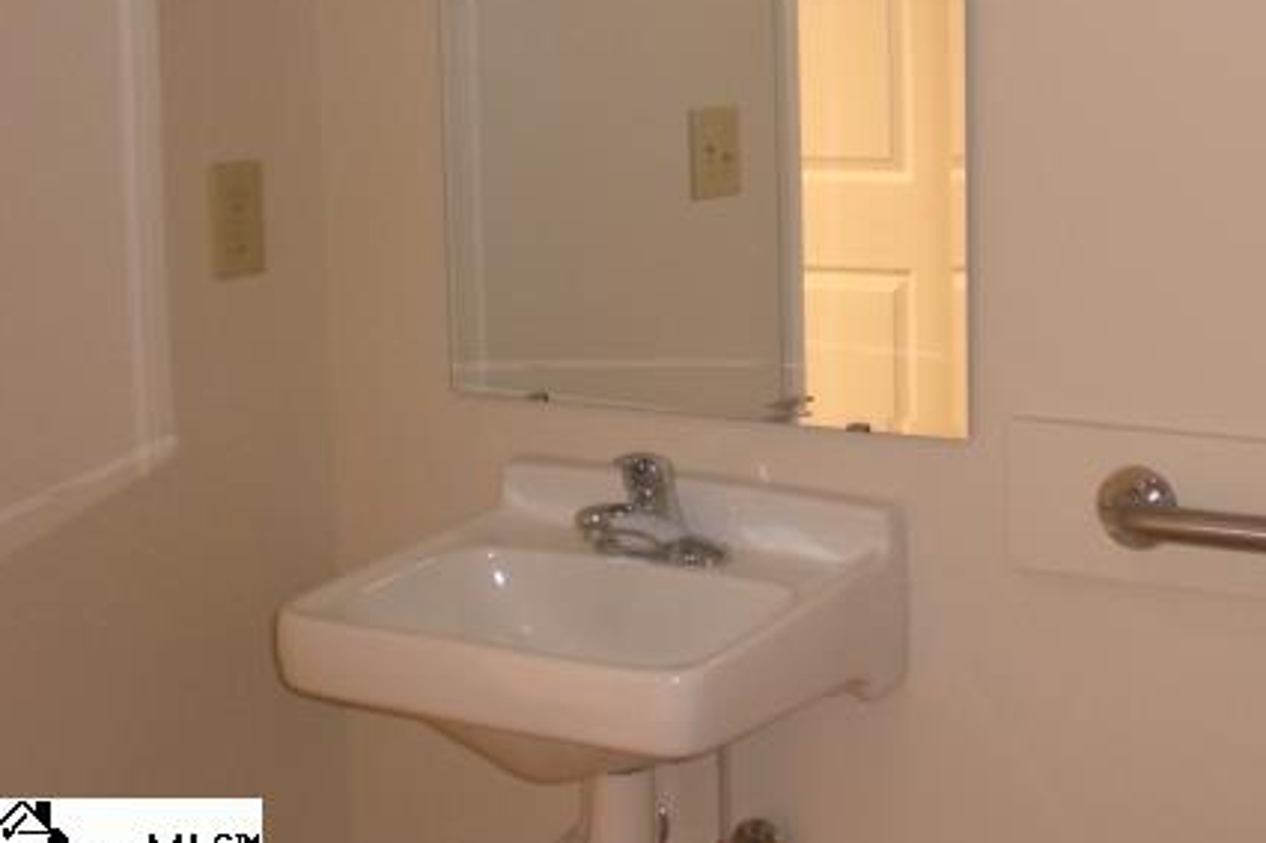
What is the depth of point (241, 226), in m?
2.15
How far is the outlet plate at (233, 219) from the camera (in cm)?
214.9
